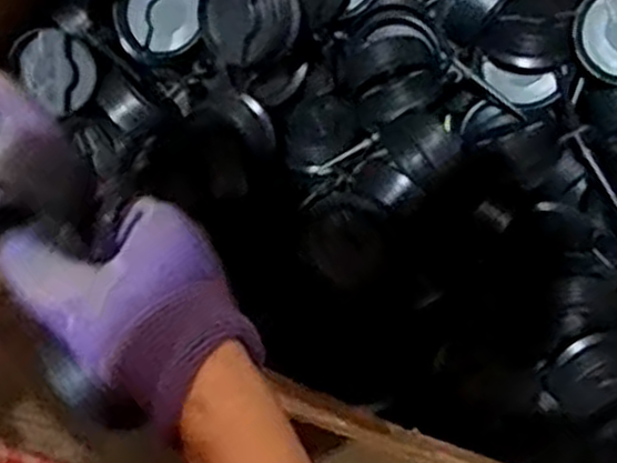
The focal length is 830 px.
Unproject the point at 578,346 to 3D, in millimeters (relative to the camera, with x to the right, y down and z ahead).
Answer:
(200, 85, 628)

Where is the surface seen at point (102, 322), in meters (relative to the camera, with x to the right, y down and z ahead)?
(-0.080, 0.035, 0.323)

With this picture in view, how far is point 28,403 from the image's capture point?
0.763 metres

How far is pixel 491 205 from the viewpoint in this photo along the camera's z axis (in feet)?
2.050

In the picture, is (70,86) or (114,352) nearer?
(114,352)

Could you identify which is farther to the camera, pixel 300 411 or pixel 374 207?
pixel 374 207

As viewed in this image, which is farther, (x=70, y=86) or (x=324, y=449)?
(x=324, y=449)

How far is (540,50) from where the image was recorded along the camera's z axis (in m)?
0.618

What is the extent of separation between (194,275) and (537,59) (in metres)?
0.390

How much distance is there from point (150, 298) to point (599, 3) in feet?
1.438

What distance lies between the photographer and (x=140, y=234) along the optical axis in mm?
342

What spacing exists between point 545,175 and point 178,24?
328 mm

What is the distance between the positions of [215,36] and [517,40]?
8.87 inches

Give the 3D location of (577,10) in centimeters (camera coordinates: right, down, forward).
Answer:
(19.3, -15.9, 59.7)

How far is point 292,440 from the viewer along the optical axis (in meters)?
0.319

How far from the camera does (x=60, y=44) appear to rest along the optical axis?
63.7 centimetres

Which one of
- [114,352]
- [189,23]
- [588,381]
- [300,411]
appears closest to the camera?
[114,352]

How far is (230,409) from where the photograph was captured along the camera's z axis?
0.318m

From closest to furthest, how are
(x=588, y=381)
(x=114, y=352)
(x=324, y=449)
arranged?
(x=114, y=352) < (x=588, y=381) < (x=324, y=449)

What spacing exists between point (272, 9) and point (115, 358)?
350 millimetres

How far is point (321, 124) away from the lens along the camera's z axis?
70.5 cm

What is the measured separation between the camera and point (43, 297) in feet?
1.098

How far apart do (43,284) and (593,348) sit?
1.412ft
